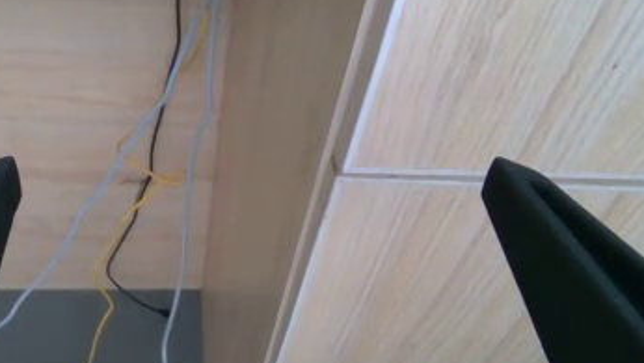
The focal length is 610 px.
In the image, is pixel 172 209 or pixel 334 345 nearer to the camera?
pixel 334 345

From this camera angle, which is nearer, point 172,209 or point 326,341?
point 326,341

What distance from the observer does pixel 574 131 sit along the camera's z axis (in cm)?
36.5

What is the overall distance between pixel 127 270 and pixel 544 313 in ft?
3.431

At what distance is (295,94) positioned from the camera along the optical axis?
1.372 ft

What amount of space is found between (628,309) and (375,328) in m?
0.368

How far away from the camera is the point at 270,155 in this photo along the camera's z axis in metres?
0.492

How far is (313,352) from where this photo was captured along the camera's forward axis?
0.465m

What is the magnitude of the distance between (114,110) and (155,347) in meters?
0.449

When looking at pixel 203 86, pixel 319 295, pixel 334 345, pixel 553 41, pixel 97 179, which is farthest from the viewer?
pixel 97 179

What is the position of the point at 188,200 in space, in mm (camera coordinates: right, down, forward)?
(-214, 33, 974)

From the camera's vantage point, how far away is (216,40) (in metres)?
0.763

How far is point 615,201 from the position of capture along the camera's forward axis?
42.1 centimetres

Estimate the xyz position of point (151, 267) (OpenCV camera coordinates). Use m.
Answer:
(-0.307, 0.158, 1.082)

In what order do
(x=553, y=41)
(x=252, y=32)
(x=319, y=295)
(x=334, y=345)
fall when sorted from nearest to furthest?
(x=553, y=41), (x=319, y=295), (x=334, y=345), (x=252, y=32)

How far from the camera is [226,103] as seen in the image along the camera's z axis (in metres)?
0.786

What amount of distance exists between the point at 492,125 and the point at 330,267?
0.128 meters

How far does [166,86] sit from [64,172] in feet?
0.755

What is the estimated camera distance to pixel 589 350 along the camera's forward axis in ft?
0.339

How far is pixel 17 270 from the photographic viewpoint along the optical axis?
3.409 feet

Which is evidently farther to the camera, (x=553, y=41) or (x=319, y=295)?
(x=319, y=295)

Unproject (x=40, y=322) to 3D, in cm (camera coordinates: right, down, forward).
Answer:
(-50.0, 25.5, 103.1)

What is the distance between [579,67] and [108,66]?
2.001 ft
